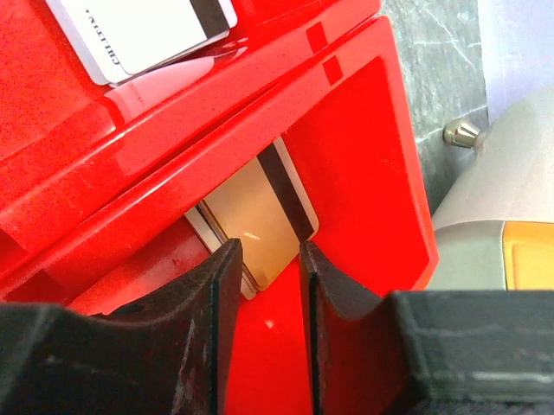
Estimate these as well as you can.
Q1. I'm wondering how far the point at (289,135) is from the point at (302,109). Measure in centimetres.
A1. 8.1 centimeters

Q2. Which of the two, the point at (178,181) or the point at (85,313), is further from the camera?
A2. the point at (85,313)

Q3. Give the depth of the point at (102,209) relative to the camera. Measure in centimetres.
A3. 6.7 centimeters

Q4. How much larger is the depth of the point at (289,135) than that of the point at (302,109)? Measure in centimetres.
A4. 8.0 centimeters

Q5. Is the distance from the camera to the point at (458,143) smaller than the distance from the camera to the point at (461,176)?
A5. no

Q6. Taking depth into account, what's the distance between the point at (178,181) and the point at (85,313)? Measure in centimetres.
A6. 9.7 centimeters

